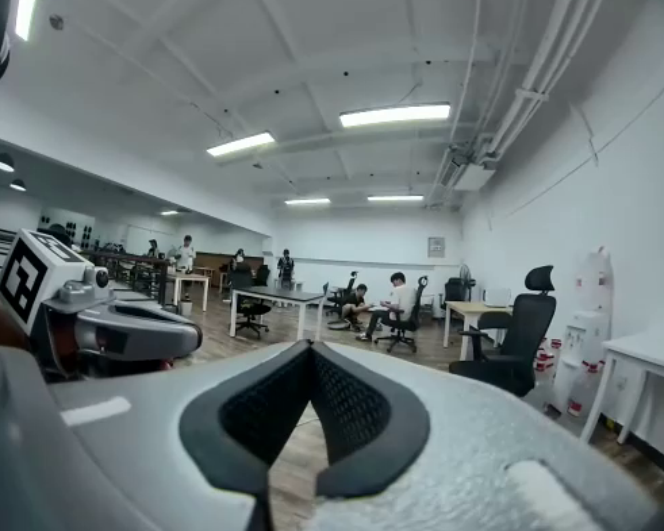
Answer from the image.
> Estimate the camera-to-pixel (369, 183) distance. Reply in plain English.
I'd say 4.50 metres.
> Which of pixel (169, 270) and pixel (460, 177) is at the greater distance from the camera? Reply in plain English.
It would be pixel (169, 270).
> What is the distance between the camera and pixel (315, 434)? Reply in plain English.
1.19 metres, roughly.
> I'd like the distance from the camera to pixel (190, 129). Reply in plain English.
That's 2.68 metres.
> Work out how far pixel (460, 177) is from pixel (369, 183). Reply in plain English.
It comes to 2.00 metres.
